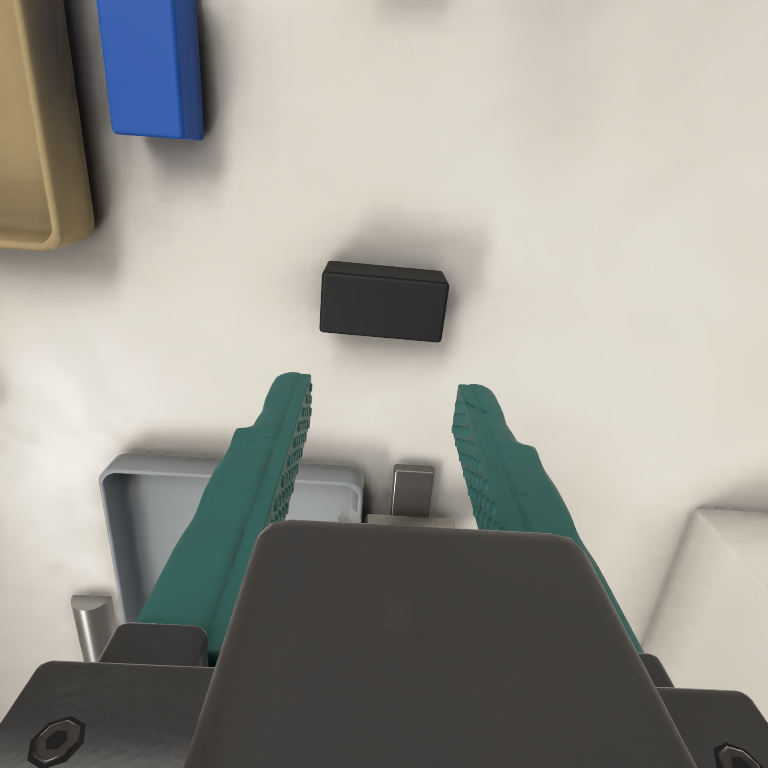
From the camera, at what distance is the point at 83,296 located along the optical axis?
27.6 centimetres

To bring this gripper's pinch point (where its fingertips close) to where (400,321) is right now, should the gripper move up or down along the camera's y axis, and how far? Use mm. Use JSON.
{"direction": "up", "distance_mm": 36}

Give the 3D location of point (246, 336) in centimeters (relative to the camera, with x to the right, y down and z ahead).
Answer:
(-7.5, -2.6, 28.6)

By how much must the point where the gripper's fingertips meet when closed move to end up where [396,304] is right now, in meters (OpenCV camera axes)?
(0.006, -0.044, 0.080)

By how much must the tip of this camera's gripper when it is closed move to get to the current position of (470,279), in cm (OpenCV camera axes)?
(4.5, -6.0, 10.6)

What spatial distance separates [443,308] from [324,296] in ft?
0.186

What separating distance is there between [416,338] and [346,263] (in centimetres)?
5.3

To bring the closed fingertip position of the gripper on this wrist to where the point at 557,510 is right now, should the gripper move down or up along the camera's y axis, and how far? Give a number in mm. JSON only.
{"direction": "down", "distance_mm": 20}

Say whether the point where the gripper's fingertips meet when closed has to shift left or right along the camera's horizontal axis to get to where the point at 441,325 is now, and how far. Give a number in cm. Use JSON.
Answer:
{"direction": "right", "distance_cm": 2.8}

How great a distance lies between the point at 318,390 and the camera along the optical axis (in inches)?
11.77

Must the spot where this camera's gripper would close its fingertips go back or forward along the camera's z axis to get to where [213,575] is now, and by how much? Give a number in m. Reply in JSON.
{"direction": "back", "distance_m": 0.085}

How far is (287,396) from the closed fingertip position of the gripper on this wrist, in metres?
0.035

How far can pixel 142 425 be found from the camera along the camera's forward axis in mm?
307

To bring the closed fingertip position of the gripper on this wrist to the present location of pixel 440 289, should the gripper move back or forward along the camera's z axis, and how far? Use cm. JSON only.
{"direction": "forward", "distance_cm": 7.7}

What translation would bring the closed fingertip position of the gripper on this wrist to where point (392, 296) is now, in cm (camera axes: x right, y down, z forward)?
(0.4, -4.7, 7.8)

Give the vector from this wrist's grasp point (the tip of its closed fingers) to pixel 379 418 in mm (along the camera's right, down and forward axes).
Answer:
(-2, 14, 138)

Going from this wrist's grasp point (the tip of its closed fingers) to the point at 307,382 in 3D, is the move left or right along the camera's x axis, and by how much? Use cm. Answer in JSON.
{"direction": "left", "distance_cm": 2.3}

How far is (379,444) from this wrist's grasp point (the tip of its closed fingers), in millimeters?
148

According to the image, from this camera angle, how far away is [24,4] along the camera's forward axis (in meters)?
0.198

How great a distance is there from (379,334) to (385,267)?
36 mm
